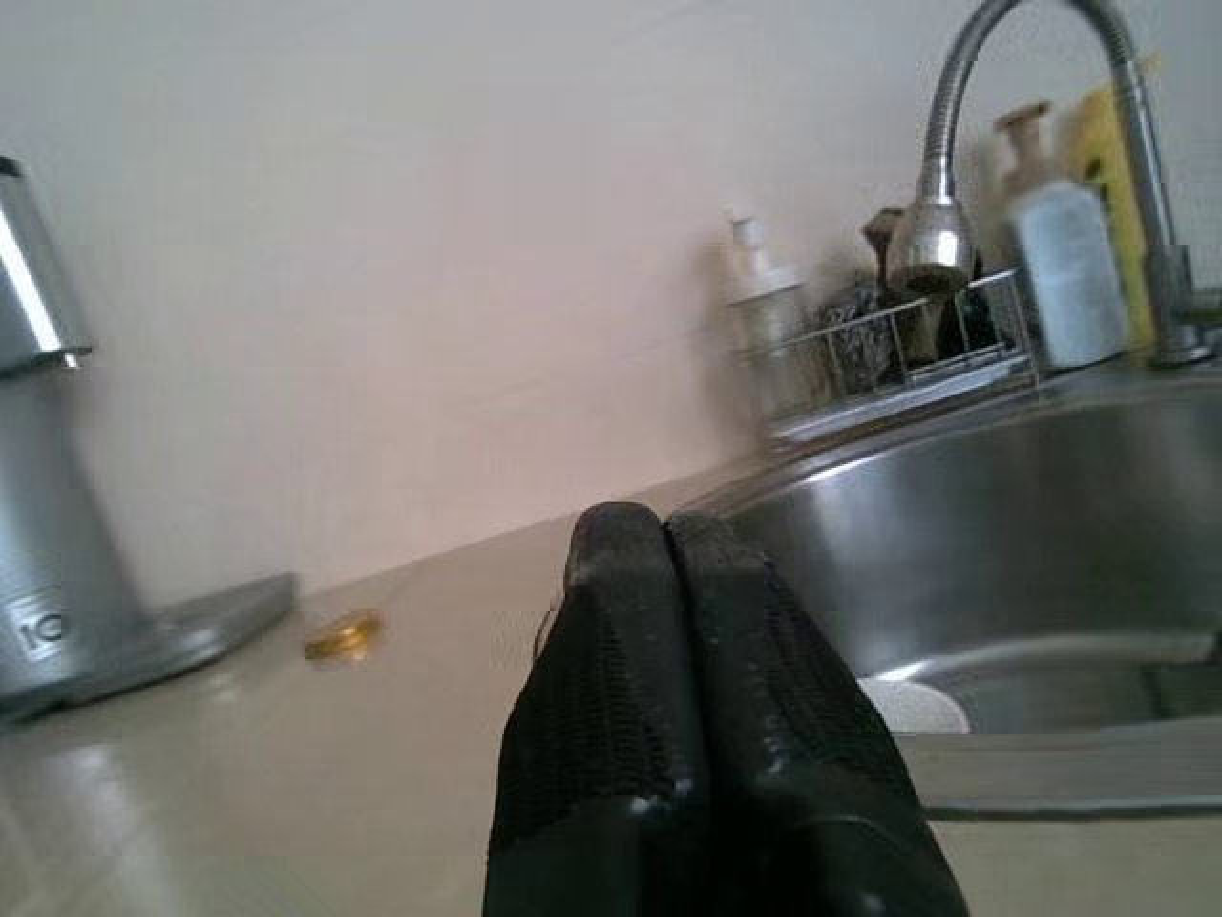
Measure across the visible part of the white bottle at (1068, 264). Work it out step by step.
Physical span ≈ 18.6 cm
Edge pixels: (1027, 108), (1094, 361)
Apparent span = sqrt((1094 - 1027)^2 + (361 - 108)^2) = 262 px
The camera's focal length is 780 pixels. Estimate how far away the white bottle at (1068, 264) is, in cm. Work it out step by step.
Distance = focal length * physical span / apparent span = 780 * 18.6 / 262 = 55.4 cm
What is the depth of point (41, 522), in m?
0.587
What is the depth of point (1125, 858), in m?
0.155
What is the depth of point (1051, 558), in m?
0.503
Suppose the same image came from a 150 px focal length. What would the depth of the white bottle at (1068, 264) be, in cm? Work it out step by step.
Distance = focal length * physical span / apparent span = 150 * 18.6 / 262 = 10.6 cm
